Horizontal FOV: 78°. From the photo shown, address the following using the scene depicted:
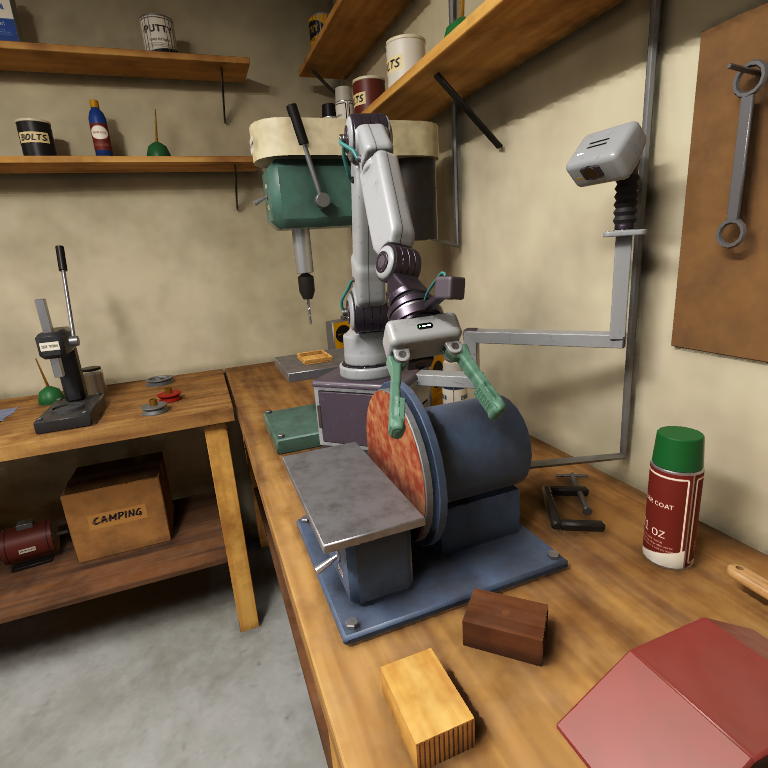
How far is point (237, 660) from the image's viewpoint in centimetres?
166.2

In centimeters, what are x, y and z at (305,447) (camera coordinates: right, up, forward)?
(-19.3, -15.6, 117.3)

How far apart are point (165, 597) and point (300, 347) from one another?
121.7cm

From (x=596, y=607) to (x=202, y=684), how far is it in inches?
58.32

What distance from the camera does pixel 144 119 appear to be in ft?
5.995

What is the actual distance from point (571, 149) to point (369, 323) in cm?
51.3

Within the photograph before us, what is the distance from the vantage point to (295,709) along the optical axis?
146.7cm

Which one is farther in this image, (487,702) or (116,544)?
(116,544)

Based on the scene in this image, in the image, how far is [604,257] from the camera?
0.879 m

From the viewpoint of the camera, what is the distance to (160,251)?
194.8cm

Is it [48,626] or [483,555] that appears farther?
[48,626]

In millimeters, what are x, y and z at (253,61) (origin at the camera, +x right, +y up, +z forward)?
(-525, 1296, 1914)

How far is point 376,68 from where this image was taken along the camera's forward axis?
167.6 centimetres

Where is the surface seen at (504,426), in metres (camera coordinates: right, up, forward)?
(0.178, -0.063, 0.705)

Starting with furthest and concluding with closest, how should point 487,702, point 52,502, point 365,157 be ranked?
point 52,502
point 365,157
point 487,702

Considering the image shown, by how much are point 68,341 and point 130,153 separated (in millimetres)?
821

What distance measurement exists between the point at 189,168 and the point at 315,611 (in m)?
1.792

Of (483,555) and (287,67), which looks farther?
(287,67)

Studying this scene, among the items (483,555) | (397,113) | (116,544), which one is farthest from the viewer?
(116,544)

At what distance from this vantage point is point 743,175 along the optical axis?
2.010ft

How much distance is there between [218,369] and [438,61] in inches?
61.42

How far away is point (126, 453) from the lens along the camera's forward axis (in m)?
2.077

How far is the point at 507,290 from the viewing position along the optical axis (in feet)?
3.838
